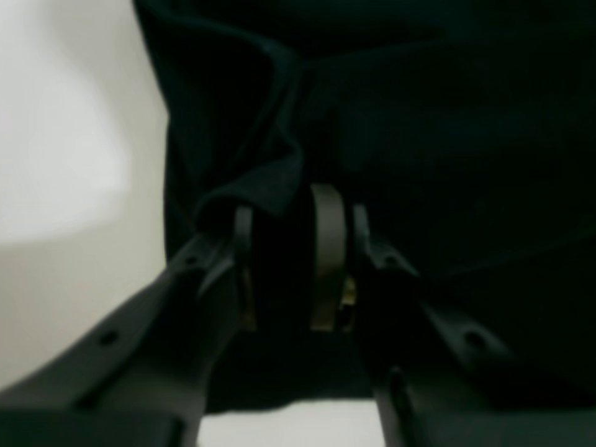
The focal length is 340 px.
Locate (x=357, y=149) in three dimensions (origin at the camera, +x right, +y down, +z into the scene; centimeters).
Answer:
(2.2, -2.7, 12.3)

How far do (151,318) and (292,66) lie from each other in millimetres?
94

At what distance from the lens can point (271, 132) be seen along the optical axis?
0.117 metres

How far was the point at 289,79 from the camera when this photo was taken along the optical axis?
117 mm

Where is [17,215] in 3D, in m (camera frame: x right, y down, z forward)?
(-0.117, -0.003, 0.140)

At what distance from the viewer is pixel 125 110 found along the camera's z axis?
12.4cm

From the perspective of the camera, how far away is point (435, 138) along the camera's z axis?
12.7 cm

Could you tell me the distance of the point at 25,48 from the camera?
0.126 metres

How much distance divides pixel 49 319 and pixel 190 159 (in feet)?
0.332

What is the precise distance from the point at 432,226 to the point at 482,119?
0.044 meters

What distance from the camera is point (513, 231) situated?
0.135m

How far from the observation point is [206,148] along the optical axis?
0.118 metres

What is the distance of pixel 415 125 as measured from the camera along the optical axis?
0.126 m

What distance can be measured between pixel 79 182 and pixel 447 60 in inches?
5.77

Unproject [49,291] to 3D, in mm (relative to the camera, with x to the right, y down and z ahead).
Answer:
(-107, 29, 144)

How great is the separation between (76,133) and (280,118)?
0.080 m

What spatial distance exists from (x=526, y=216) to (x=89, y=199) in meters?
0.175

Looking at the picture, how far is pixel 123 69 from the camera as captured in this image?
4.76 inches
